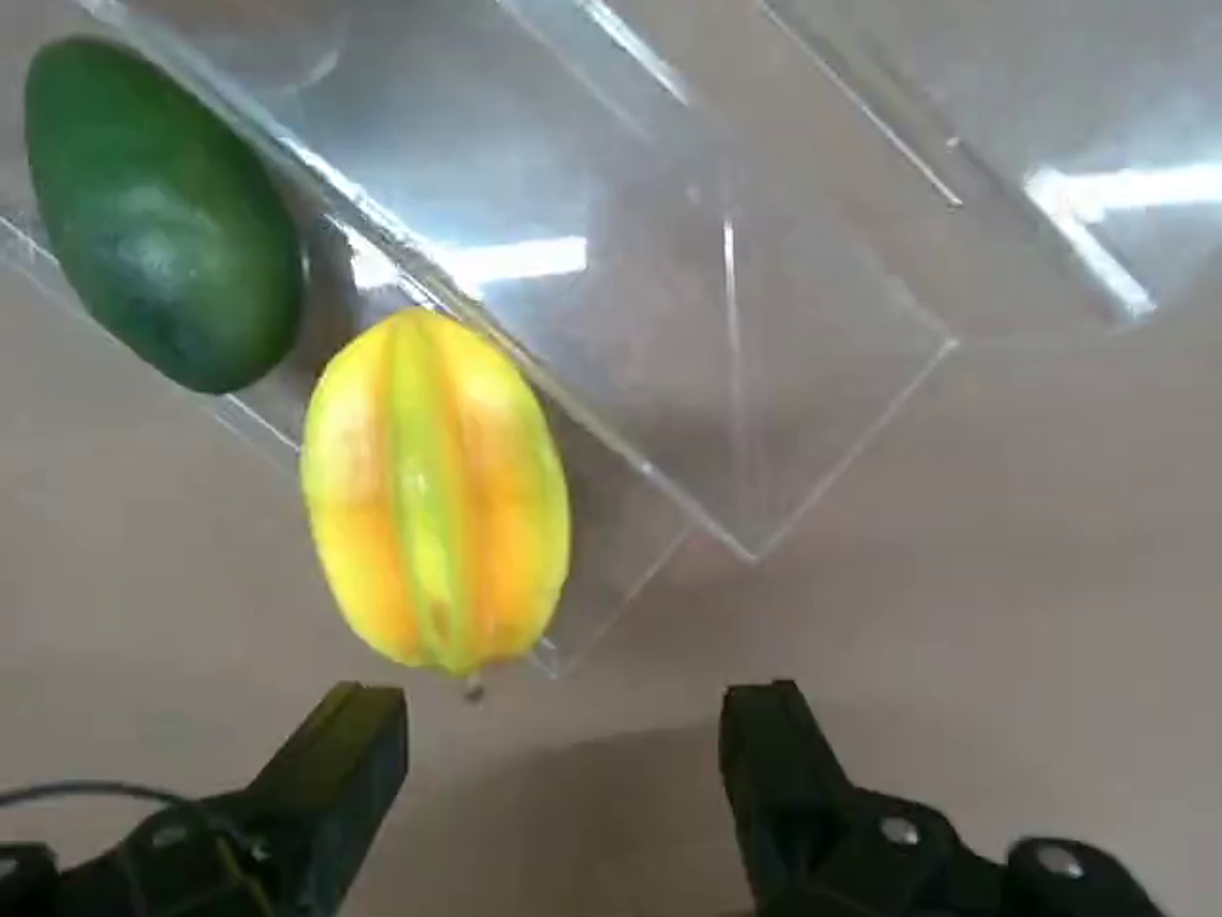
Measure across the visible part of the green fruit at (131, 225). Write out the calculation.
Physical size ≈ 5.5 cm
Endpoints: (64, 269), (249, 150)
Apparent size = √((249 - 64)² + (269 - 150)²) = 220 px
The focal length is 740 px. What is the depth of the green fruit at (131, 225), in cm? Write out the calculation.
Distance = focal length · physical size / apparent size = 740 · 5.5 / 220 = 18.5 cm
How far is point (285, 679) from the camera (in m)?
0.286
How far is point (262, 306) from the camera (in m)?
0.195
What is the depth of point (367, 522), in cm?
19.6
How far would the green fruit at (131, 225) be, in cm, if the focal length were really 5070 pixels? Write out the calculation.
Distance = focal length · physical size / apparent size = 5070 · 5.5 / 220 = 126.8 cm
